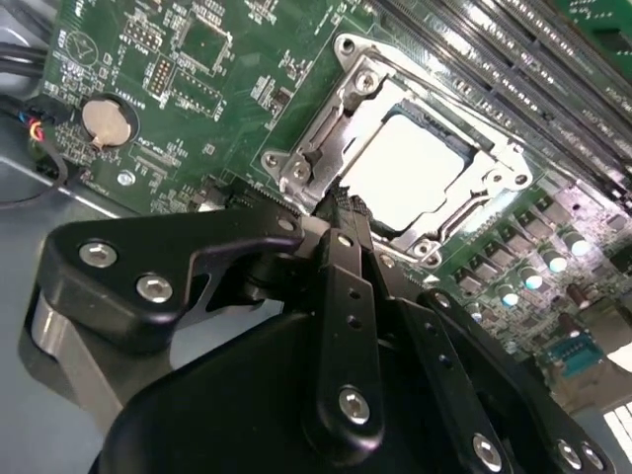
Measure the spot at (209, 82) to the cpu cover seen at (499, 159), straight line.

The distance is about 0.12 metres.

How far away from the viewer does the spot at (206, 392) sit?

0.06 metres from the camera.

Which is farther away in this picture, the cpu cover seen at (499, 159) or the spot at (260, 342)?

The cpu cover seen at (499, 159) is the more distant one.

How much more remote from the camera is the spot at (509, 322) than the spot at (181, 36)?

Roughly 0.07 metres.

